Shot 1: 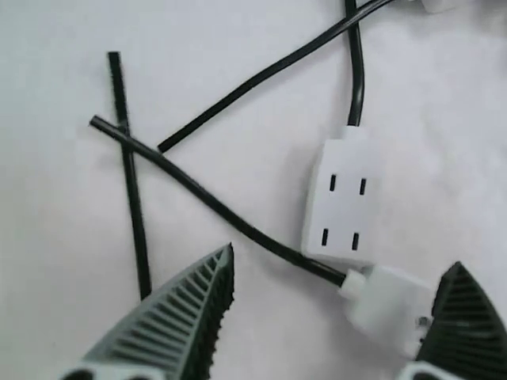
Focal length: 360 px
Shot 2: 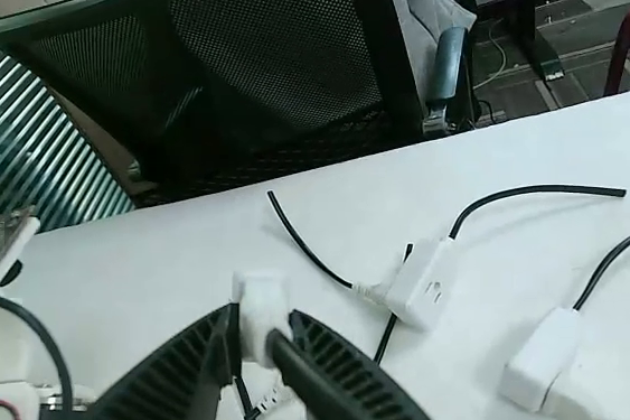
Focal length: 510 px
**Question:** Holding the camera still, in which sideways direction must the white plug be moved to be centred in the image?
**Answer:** left

